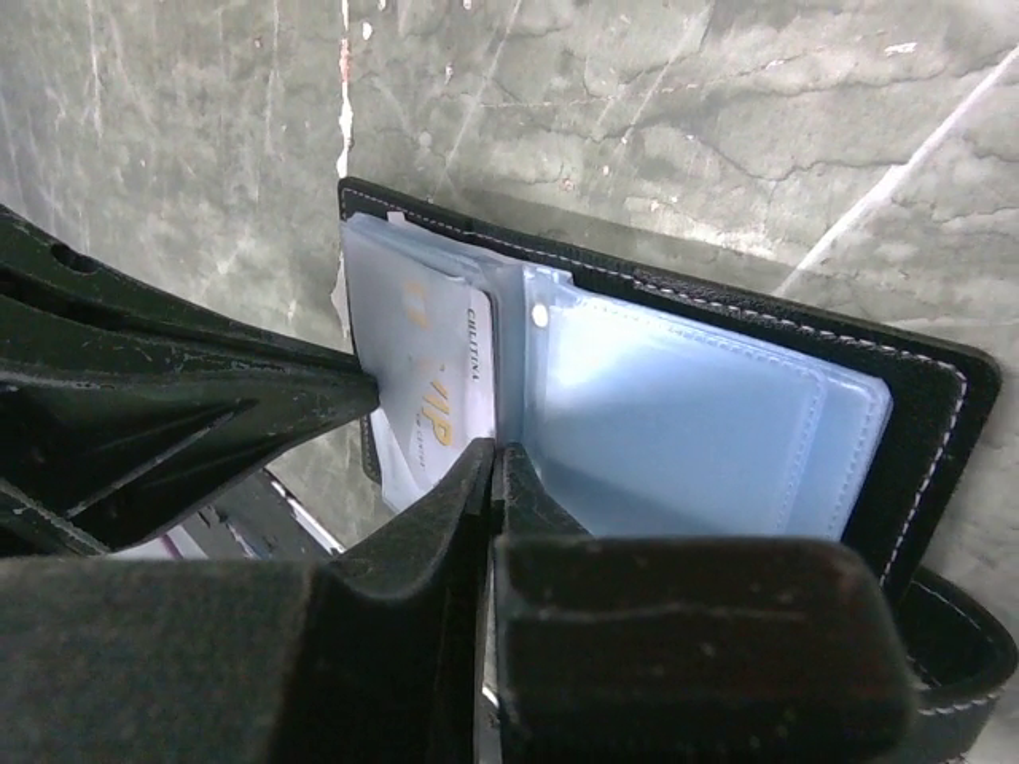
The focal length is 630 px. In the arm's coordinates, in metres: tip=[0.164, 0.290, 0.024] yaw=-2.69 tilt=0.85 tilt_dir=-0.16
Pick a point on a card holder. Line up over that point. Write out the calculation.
Card holder: pixel (943, 385)
Where the gripper would land: (546, 427)
Error right in the image ≈ 0.079 m
Error up in the image ≈ 0.039 m
Image right, in the arm's axes = (cos(yaw), sin(yaw)) = (cos(-2.69), sin(-2.69)) = (-0.900, -0.436)
Image up, in the arm's axes = (-sin(yaw), cos(yaw)) = (0.436, -0.900)
Move = error right × image right + error up × image up = 0.079 × (-0.900, -0.436) + 0.039 × (0.436, -0.900) = (-0.054, -0.070) m
New position = tip + move = (0.164, 0.290) + (-0.054, -0.070) = (0.110, 0.220) m
Distance to move = √((-0.054)² + (-0.070)²) = 0.088 m
Already lined up (within 0.02 m)? 0.088 ≥ 0.02, so no
